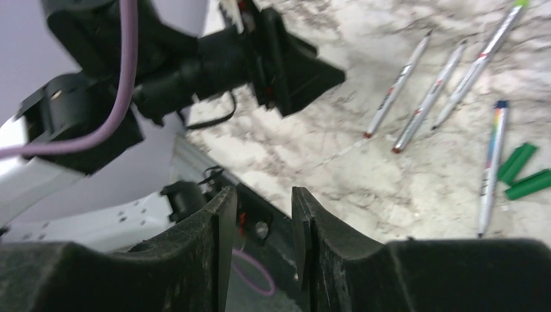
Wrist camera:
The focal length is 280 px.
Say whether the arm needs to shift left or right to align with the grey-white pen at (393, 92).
right
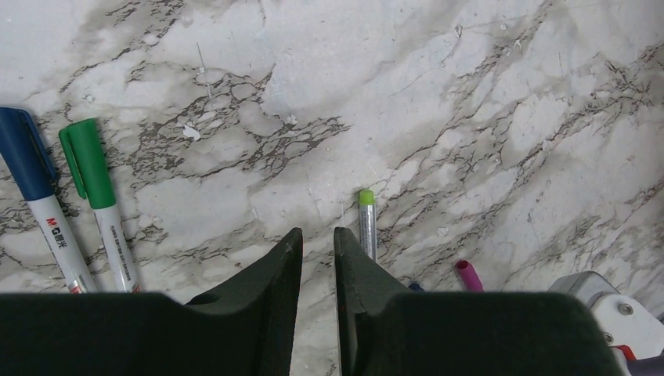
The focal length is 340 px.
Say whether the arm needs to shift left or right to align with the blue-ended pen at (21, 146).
left
